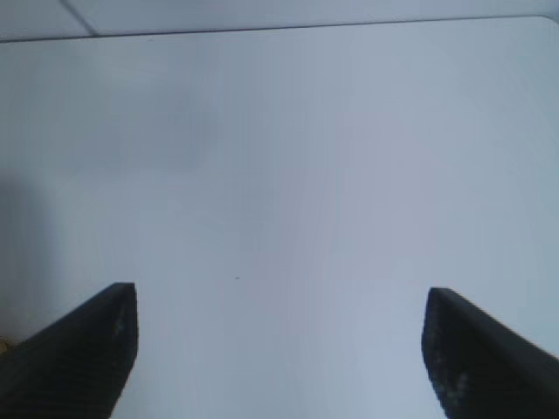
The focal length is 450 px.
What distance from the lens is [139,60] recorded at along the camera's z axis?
0.358 meters

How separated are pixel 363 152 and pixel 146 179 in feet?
0.568

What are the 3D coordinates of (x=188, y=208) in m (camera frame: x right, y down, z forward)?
(-0.074, 0.007, 0.350)

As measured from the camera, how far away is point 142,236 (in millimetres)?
347

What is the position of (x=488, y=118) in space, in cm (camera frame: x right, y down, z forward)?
(16.7, -6.6, 36.5)

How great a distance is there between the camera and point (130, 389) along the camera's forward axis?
0.336 metres

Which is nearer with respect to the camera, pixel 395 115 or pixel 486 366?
pixel 486 366

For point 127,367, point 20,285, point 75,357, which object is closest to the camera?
point 75,357

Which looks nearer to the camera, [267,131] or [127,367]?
[127,367]

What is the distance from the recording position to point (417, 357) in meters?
0.347

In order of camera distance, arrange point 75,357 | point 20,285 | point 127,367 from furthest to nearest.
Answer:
point 20,285 → point 127,367 → point 75,357

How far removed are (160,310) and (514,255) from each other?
0.916ft

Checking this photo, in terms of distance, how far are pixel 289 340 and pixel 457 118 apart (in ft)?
0.726

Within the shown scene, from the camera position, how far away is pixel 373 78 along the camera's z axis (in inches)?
14.33

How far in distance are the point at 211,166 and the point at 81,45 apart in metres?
0.141

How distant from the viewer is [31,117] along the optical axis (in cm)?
35.1

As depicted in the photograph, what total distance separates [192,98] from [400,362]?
26.3 cm

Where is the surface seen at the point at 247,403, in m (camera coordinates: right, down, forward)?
(-0.026, 0.154, 0.339)

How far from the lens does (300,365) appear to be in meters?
0.343

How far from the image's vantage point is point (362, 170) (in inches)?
14.08

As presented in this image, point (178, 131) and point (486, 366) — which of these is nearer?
point (486, 366)

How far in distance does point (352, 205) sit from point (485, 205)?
0.348 ft

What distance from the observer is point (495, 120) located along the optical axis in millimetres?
365
